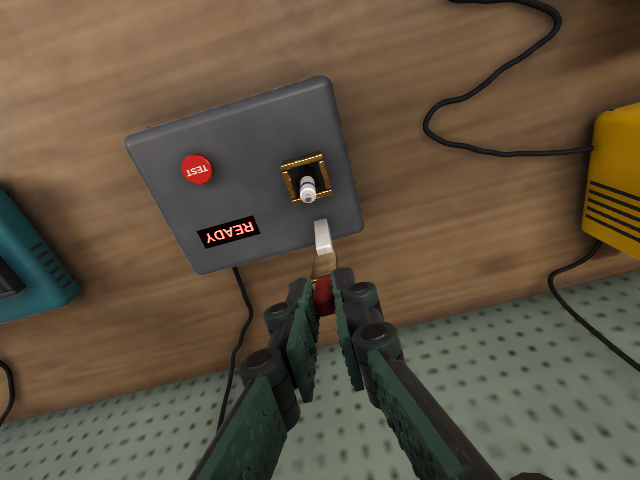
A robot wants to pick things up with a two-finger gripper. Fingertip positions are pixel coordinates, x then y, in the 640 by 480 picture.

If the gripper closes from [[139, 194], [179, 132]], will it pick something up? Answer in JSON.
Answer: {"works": false, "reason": "misses"}

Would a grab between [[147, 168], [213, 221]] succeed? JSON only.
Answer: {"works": false, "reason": "misses"}

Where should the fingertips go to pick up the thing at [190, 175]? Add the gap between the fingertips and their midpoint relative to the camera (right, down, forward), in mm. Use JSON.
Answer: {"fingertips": [[179, 146], [218, 188]], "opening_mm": 50, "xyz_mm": [-113, -67, 291]}

